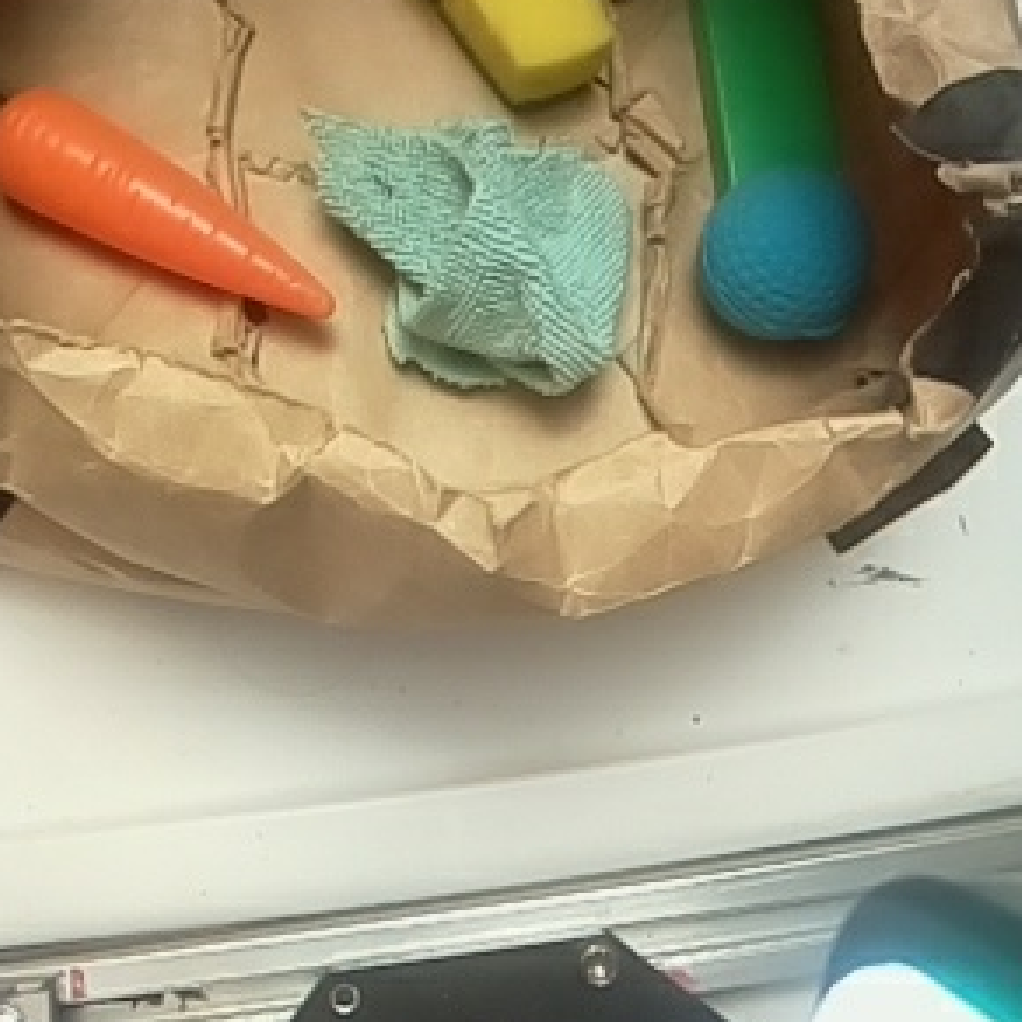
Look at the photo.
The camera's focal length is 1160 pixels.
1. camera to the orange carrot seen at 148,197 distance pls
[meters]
The depth is 0.278 meters.
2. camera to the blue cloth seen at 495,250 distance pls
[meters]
The depth is 0.261 meters.
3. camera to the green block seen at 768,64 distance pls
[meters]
The depth is 0.283 meters.
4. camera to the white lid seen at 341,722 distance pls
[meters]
The depth is 0.292 meters.
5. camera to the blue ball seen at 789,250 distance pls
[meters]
The depth is 0.264 meters.
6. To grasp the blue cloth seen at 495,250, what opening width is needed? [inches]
Something like 2.5 inches.
